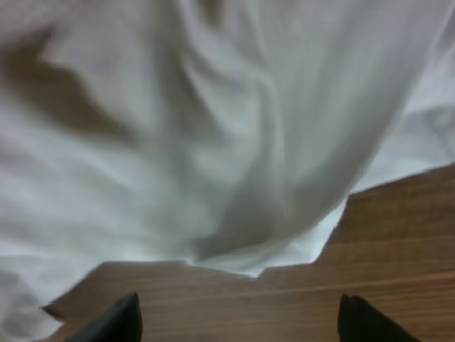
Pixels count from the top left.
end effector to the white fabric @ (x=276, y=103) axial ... 0.039 metres.
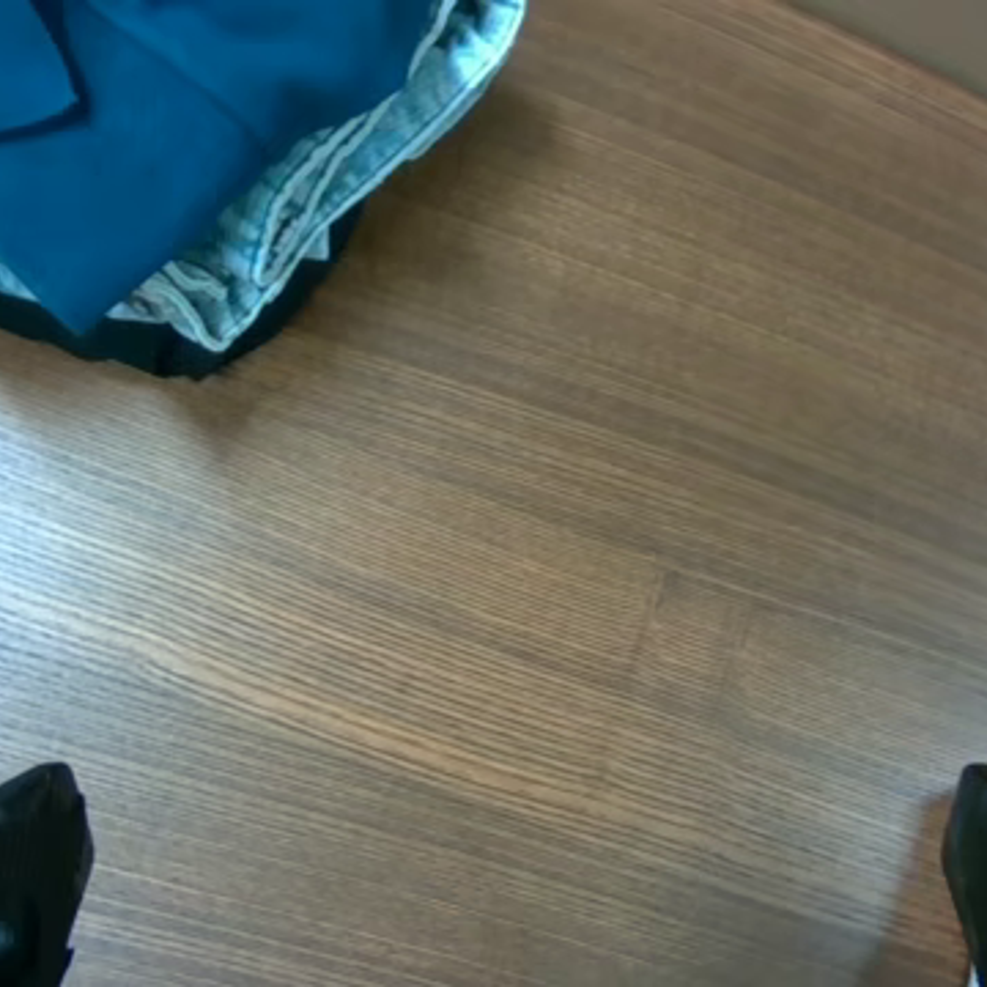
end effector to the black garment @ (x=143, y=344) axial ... 0.210 metres.
